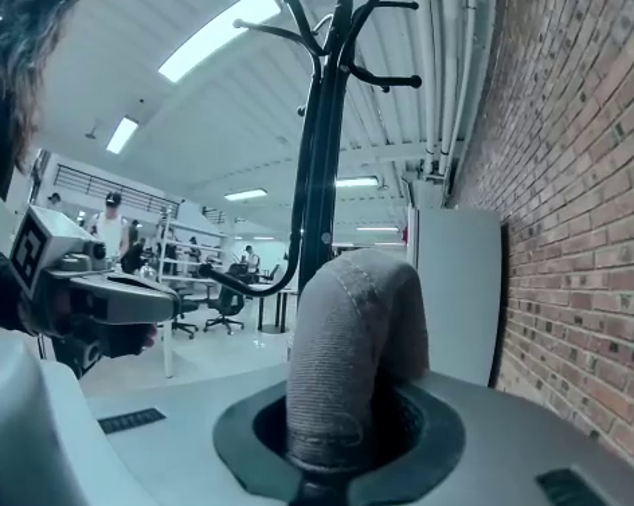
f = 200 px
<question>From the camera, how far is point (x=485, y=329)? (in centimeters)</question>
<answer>85.5 centimeters.</answer>
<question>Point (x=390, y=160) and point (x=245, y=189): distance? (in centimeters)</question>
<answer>267.6 centimeters.</answer>
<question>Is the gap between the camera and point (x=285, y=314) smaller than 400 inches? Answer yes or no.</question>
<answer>Yes.</answer>
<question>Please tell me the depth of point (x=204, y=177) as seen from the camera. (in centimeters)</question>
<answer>397.6 centimeters.</answer>
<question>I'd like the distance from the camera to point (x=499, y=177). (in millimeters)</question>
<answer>962 millimeters.</answer>
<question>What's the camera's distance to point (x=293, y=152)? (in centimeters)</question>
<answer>294.6 centimeters.</answer>
